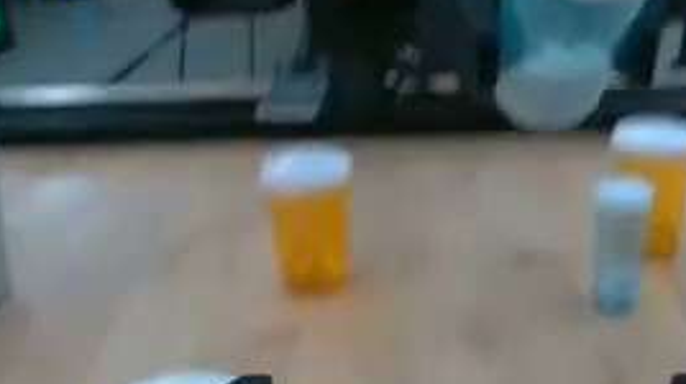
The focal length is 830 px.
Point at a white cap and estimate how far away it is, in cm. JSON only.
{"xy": [305, 170], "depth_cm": 41.7}
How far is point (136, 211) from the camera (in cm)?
53.9
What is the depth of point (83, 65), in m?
4.185
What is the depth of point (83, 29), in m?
4.983
